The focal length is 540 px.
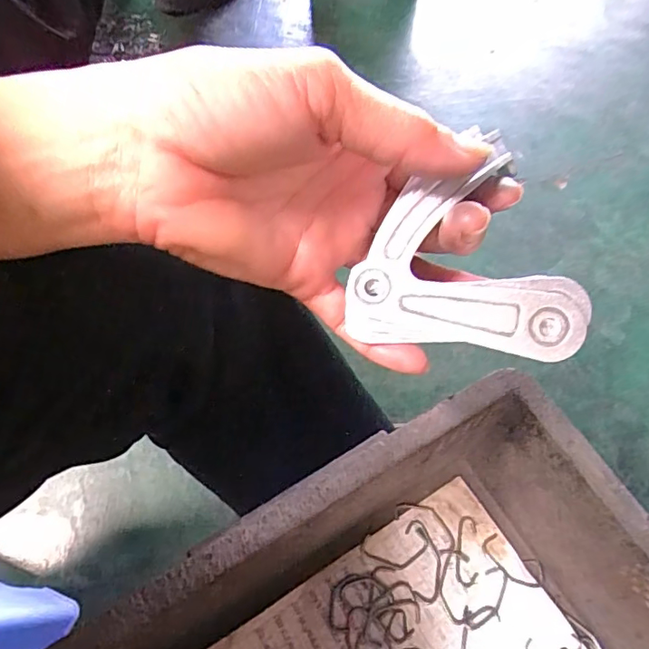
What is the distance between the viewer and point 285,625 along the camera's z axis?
0.304m

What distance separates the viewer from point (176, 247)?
16.6 cm

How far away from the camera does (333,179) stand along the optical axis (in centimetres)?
18.4

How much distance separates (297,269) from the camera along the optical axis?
0.181 metres

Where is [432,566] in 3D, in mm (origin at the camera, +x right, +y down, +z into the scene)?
(64, 144, 318)

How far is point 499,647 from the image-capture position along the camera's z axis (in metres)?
0.298

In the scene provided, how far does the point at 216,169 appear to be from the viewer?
15.7cm

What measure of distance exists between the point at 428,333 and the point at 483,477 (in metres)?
0.189

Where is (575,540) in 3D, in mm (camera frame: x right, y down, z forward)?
(123, 106, 264)

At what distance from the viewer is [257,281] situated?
0.181 metres

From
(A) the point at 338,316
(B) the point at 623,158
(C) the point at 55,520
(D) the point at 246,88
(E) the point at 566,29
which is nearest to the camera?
(D) the point at 246,88

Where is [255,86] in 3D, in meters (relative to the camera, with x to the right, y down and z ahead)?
(-0.018, -0.063, 0.142)

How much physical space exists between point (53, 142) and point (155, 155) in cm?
3.2

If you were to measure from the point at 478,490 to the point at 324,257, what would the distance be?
222 mm

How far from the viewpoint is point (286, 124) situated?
0.147 m

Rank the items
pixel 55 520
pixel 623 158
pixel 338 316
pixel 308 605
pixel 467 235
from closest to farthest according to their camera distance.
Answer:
1. pixel 467 235
2. pixel 338 316
3. pixel 308 605
4. pixel 55 520
5. pixel 623 158

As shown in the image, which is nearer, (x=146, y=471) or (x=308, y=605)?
(x=308, y=605)

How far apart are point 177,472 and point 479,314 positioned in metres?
0.519

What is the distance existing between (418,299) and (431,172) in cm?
4.0

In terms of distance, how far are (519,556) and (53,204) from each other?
0.309 m

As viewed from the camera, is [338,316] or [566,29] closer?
[338,316]

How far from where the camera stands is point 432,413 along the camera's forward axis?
0.247 metres

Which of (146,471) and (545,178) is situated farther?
(545,178)
